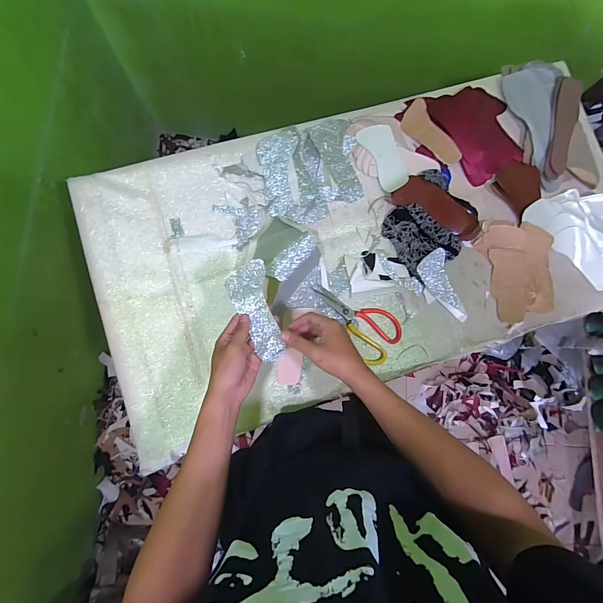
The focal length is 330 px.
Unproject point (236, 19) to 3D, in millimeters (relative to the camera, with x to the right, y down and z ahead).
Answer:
(-191, -825, 953)

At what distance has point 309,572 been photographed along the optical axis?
25.9cm

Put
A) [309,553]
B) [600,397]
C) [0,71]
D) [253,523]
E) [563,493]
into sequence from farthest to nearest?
[563,493]
[600,397]
[0,71]
[253,523]
[309,553]

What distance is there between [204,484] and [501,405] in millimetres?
1493

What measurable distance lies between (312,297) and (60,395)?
870mm

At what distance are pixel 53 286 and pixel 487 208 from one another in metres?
1.137

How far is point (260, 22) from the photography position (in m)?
0.954

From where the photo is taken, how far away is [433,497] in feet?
1.235

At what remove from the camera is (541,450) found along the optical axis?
1462mm

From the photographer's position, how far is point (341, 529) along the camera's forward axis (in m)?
0.278

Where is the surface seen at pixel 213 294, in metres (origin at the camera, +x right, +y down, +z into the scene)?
(-0.185, -0.015, 0.685)

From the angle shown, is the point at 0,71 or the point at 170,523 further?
the point at 0,71

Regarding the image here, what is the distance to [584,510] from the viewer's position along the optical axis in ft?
4.727

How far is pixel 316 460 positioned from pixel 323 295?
346 millimetres

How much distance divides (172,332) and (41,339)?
490mm

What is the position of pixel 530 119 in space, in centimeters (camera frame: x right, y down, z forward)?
(52.9, -42.0, 75.1)

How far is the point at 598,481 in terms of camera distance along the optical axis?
1.231 meters

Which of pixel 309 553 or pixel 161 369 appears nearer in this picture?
pixel 309 553

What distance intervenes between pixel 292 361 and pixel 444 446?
1.100ft

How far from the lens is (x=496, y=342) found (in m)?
0.718

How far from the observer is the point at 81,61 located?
91.8 centimetres

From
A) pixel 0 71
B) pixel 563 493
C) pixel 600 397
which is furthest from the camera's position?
pixel 563 493
